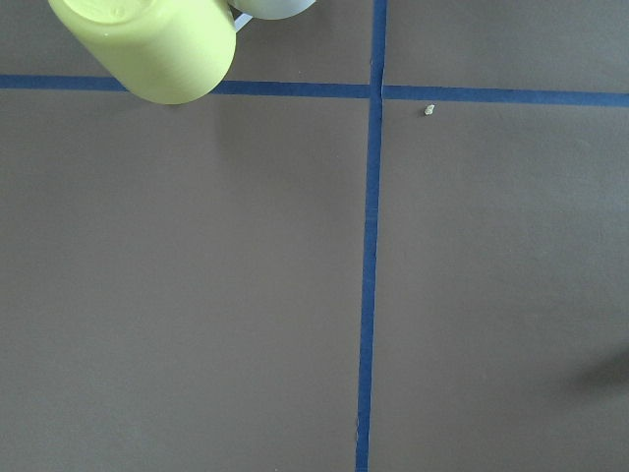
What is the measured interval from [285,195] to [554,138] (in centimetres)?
20.3

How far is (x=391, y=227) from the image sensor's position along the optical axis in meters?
0.34

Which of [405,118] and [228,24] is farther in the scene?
[405,118]

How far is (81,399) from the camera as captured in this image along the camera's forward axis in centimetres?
35.4

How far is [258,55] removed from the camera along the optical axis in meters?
0.33

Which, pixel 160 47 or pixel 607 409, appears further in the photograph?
pixel 607 409

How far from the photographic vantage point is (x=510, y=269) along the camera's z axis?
34.6 centimetres

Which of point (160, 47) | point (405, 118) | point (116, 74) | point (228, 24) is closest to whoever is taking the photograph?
point (160, 47)

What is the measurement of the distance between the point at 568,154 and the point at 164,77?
0.29m

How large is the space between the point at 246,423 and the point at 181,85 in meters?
0.25

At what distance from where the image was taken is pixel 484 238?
0.34 meters

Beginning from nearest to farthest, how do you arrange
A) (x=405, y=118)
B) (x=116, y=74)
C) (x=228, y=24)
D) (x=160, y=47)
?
(x=160, y=47) → (x=116, y=74) → (x=228, y=24) → (x=405, y=118)

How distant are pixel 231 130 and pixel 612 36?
28.6 cm

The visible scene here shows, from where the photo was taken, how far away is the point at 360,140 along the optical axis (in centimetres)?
33.7

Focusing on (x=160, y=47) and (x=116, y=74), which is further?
(x=116, y=74)

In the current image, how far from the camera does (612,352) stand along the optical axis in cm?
35.2

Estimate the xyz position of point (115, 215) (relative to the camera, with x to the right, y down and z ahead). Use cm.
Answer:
(-14.9, -1.7, 34.1)

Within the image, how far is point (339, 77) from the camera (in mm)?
332

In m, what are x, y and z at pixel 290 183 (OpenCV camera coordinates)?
(-0.018, -0.041, 0.339)

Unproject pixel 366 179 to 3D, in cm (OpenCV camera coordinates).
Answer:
(3.8, -4.4, 33.9)

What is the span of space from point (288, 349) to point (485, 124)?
223 millimetres

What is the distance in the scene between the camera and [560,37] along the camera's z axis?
0.33 metres

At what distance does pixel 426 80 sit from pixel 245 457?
1.046ft
